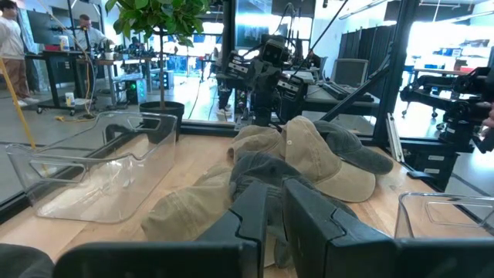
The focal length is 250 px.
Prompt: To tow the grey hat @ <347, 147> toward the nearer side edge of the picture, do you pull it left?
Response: No.

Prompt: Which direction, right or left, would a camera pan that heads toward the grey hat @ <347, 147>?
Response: Right.

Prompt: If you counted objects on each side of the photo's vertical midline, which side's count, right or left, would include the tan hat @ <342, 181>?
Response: Right.

